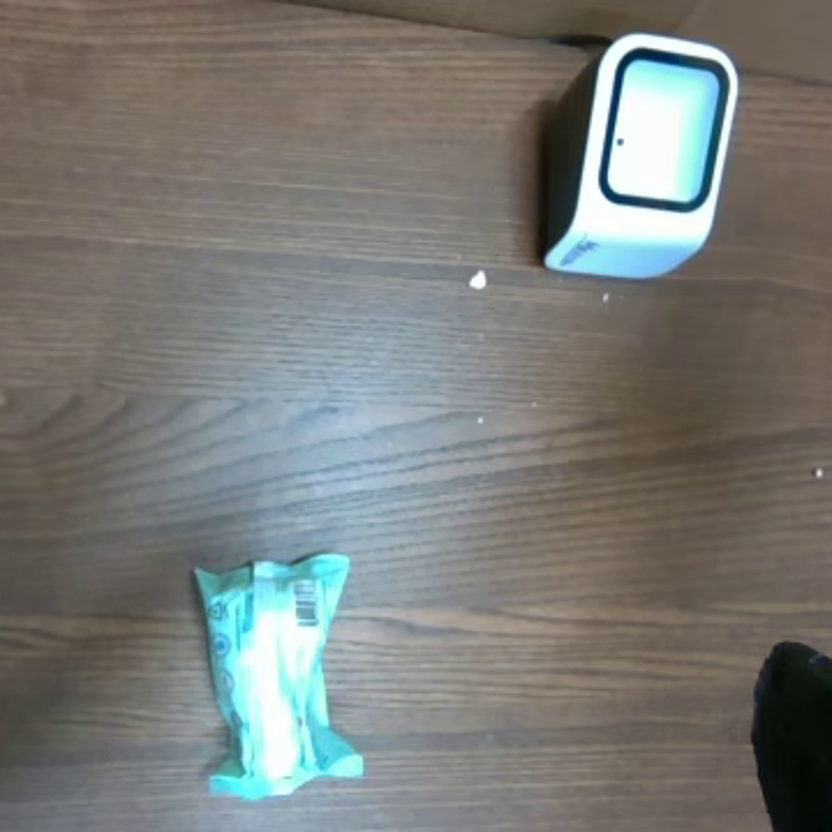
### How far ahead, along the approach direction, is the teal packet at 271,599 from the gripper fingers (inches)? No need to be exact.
10 inches

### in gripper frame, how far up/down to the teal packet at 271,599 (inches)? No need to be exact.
8 inches down

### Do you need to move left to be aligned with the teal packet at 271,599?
yep

